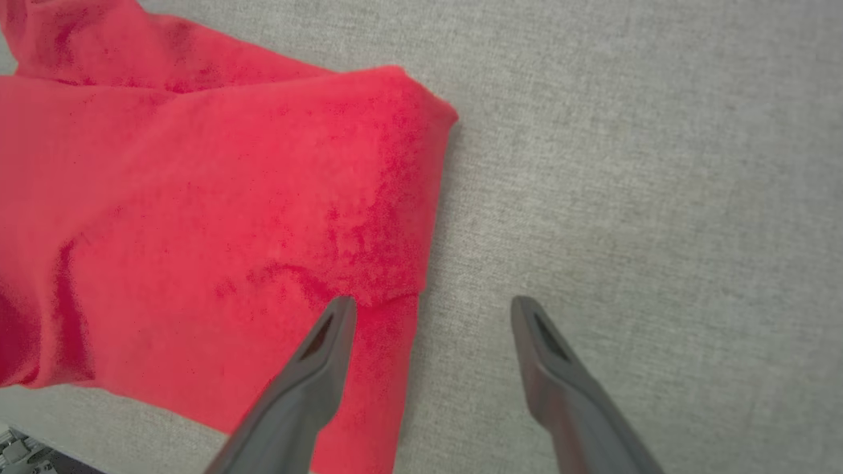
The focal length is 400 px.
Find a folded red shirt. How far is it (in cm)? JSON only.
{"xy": [156, 225], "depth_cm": 13.7}
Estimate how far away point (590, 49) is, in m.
0.154
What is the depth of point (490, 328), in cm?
15.6
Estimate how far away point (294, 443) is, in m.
0.071
